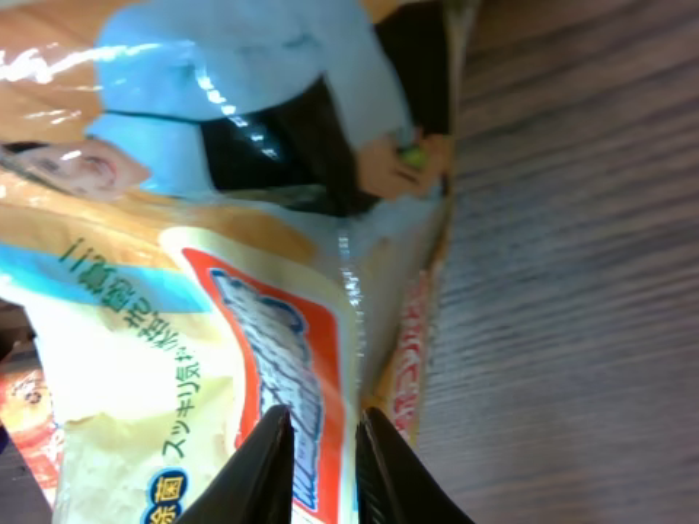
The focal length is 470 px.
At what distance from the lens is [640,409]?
160 millimetres

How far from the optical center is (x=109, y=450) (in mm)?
134

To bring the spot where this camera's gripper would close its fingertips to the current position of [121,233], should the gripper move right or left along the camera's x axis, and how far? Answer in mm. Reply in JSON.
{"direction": "left", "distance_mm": 50}

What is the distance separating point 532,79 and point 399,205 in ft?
0.15

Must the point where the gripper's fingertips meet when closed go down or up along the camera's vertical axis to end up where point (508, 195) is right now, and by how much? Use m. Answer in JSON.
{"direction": "up", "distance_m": 0.051}

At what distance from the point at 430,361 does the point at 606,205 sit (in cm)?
7.0

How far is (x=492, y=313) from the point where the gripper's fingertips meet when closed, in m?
0.07

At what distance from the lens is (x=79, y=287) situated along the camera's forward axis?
0.12m

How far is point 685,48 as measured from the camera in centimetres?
10.2

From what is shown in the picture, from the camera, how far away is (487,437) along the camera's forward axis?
17.5 centimetres

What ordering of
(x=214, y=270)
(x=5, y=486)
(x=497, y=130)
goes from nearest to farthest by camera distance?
(x=214, y=270) < (x=497, y=130) < (x=5, y=486)

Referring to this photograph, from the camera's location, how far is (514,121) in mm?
113

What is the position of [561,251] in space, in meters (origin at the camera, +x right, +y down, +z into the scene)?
(0.057, -0.003, 0.131)

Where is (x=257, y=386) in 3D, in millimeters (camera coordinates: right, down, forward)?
(-23, 31, 117)

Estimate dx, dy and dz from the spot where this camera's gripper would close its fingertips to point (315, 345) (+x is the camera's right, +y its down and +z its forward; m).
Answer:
(-0.001, -0.018, -0.002)

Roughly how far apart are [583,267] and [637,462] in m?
0.09

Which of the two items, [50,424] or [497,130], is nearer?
[497,130]

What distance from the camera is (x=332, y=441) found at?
99 mm

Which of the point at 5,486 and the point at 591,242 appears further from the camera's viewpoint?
the point at 5,486

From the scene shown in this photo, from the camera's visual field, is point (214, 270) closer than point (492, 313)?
Yes

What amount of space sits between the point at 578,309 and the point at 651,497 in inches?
3.85

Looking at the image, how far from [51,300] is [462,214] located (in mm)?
112

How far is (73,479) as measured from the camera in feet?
0.44

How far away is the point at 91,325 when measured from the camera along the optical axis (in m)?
0.12

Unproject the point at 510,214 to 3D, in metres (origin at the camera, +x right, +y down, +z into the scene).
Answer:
(0.042, -0.012, 0.126)

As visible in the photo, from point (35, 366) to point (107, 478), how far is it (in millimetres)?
44

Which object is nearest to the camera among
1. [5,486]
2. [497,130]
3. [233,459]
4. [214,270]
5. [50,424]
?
[233,459]
